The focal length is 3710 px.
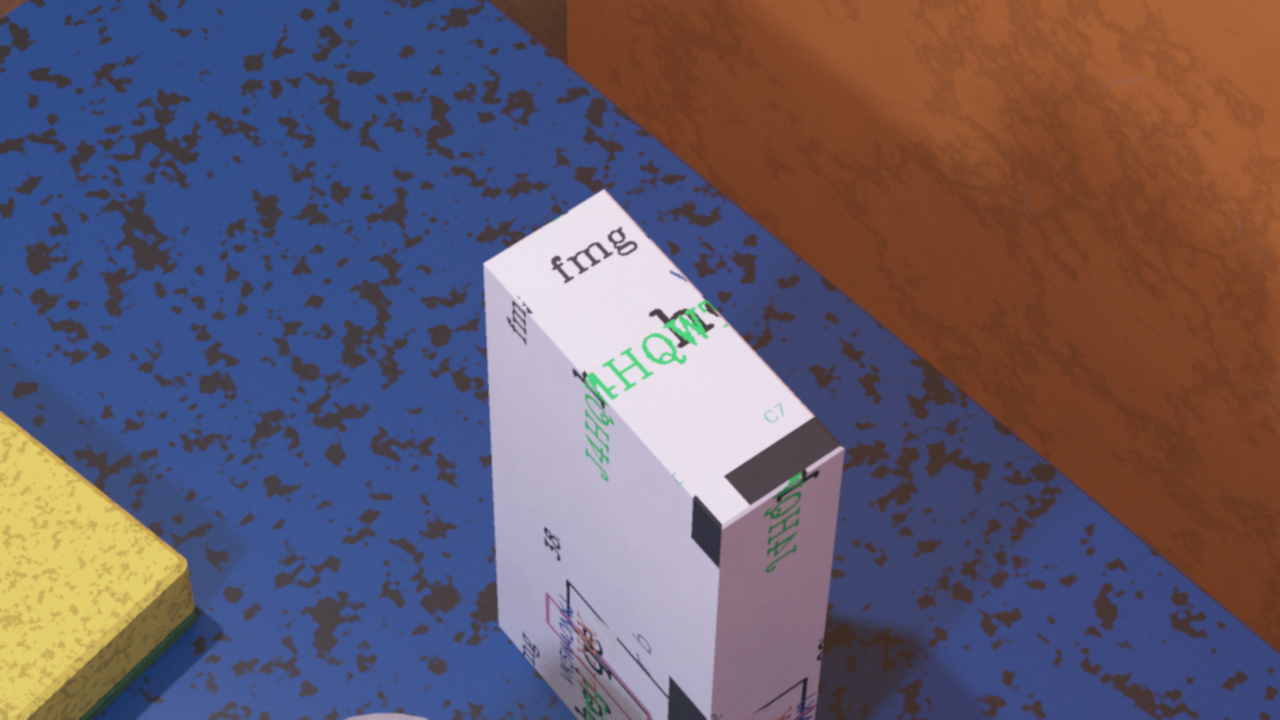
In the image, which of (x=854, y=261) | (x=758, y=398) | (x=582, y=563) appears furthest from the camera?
(x=854, y=261)

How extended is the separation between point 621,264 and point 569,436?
4.7 cm

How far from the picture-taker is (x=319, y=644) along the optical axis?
3.458 feet

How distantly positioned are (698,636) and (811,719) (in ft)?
0.278

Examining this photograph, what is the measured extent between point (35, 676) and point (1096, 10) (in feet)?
1.354

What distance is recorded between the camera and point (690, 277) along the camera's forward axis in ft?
3.688

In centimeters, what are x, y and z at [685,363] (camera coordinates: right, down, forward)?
(1.1, 0.1, 88.8)

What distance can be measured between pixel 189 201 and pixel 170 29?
6.7 centimetres

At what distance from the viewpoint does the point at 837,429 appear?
43.12 inches

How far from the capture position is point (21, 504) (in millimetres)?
1039

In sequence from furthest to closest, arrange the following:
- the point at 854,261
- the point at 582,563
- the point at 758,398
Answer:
the point at 854,261 > the point at 582,563 > the point at 758,398

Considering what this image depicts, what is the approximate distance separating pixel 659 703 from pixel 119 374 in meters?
0.224

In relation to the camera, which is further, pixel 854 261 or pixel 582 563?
pixel 854 261

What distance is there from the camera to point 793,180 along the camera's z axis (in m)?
1.421

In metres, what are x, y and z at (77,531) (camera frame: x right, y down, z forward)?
(-0.157, 0.048, 1.035)

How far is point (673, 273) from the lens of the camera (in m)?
0.902

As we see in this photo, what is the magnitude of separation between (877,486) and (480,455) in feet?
0.383

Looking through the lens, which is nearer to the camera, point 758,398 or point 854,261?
point 758,398

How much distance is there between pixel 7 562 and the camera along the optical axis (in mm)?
1029

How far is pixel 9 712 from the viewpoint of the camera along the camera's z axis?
1.004 metres

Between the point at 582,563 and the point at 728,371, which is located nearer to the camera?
the point at 728,371

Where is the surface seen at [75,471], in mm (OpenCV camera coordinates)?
(-160, 32, 1047)

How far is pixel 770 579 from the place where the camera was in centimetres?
90.4
